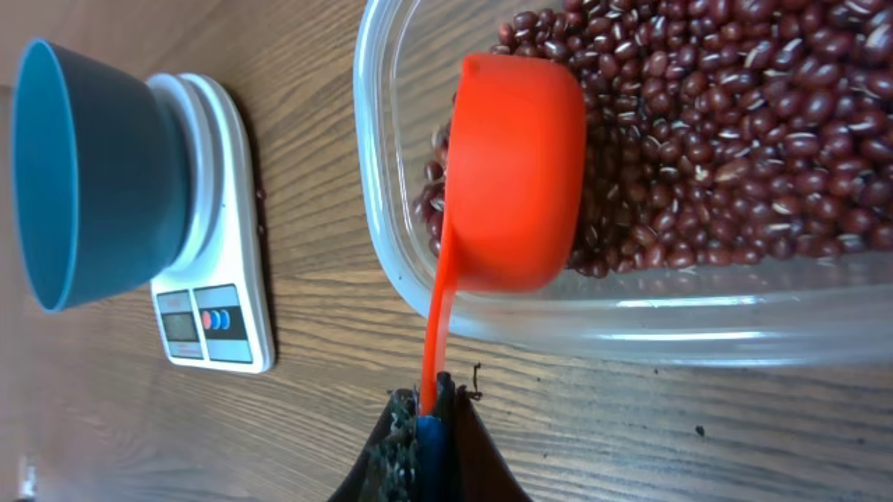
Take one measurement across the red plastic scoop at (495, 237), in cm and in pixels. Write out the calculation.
Actual span ≈ 3.2 cm
Edges: (442, 231), (570, 247)
Apparent span = sqrt((570 - 442)^2 + (247 - 231)^2) = 129 px
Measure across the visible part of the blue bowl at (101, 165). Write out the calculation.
Actual span ≈ 14.0 cm
Edges: (97, 61), (105, 298)
Apparent span = sqrt((105 - 97)^2 + (298 - 61)^2) = 237 px
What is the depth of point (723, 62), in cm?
12.3
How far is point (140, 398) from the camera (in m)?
0.48
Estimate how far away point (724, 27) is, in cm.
12.0
